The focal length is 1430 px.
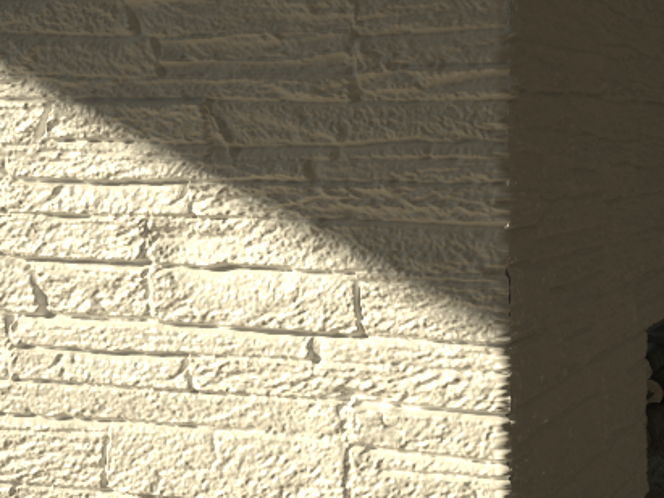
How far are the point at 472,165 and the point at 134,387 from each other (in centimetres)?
48

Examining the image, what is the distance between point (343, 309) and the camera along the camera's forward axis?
5.09 ft

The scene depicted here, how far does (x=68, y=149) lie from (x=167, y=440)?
353mm

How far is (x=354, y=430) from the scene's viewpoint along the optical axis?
5.11 ft

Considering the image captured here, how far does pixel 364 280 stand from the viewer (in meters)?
1.55

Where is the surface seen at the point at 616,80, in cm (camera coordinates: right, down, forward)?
(38, -22, 187)

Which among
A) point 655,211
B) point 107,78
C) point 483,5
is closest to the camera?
point 483,5

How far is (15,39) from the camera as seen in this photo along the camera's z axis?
1.71 metres

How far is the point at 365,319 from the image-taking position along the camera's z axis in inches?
60.8

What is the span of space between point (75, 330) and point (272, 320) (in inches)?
10.1

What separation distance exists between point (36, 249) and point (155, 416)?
0.80 ft

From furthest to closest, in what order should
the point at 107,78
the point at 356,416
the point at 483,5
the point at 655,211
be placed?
the point at 655,211
the point at 107,78
the point at 356,416
the point at 483,5

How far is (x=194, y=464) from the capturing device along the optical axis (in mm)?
1646

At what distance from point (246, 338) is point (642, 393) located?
0.71 meters

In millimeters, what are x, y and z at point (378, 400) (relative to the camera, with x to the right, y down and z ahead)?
(51, 162, 1556)

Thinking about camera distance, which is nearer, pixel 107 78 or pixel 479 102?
pixel 479 102

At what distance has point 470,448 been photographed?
150 cm

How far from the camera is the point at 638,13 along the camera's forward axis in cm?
200

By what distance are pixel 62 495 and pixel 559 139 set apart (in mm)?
713

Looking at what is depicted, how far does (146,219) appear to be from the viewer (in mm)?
1647

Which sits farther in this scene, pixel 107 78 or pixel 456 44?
pixel 107 78

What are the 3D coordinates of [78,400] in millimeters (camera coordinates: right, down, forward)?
(-292, 174, 1704)

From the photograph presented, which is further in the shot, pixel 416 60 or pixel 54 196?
pixel 54 196
